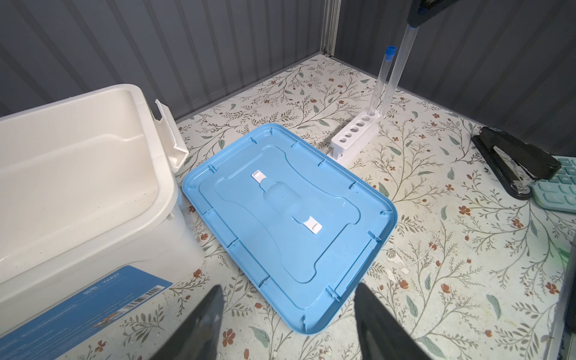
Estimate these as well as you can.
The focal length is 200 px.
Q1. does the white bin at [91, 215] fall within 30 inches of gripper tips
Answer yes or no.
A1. yes

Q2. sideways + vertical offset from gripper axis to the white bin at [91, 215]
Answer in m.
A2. 0.337 metres to the left, 0.119 metres down

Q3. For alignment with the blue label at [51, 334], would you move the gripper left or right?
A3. left

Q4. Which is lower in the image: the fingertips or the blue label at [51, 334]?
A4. the blue label at [51, 334]

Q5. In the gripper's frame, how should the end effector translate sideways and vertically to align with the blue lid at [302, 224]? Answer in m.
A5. 0.028 metres to the right, 0.125 metres down

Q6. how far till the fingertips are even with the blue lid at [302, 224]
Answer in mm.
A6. 208 millimetres

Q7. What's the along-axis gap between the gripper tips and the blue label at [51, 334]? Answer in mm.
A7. 55 millimetres

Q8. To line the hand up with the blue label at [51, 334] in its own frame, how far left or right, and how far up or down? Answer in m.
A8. 0.231 metres to the left, 0.127 metres down

